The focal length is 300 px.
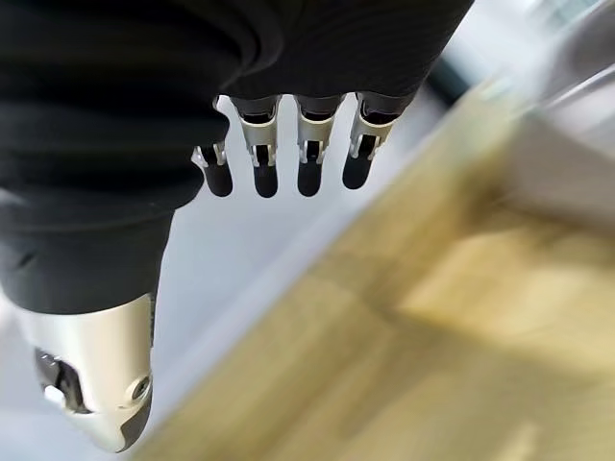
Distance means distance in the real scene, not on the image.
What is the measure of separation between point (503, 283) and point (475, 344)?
48 mm

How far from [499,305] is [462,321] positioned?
2.4cm

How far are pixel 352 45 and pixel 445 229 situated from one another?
8.45 inches

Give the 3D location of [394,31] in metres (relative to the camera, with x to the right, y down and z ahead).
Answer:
(0.021, -0.045, 0.064)

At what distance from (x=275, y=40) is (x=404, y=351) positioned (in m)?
0.211

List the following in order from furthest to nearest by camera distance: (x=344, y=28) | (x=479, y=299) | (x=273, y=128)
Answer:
(x=479, y=299) > (x=273, y=128) > (x=344, y=28)

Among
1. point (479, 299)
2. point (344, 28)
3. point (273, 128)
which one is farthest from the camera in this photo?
point (479, 299)

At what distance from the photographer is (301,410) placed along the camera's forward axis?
221 mm

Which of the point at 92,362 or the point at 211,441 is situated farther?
the point at 211,441

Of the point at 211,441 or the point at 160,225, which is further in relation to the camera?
the point at 211,441

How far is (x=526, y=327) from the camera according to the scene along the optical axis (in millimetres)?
184

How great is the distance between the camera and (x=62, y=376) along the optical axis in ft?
0.223

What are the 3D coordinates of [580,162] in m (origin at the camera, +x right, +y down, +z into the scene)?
(0.175, -0.050, 0.184)

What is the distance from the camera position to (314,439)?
209mm

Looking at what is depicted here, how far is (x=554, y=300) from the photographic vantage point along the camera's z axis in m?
0.184

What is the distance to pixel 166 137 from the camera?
53 millimetres

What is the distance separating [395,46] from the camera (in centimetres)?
6.8

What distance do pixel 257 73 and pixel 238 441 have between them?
0.758 feet

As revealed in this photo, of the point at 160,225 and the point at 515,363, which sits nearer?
the point at 160,225

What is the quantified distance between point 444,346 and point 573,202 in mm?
128

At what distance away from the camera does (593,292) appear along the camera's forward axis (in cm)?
17.4

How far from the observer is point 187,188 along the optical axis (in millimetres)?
62

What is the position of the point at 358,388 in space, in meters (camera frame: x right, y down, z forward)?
(0.047, 0.102, 0.215)
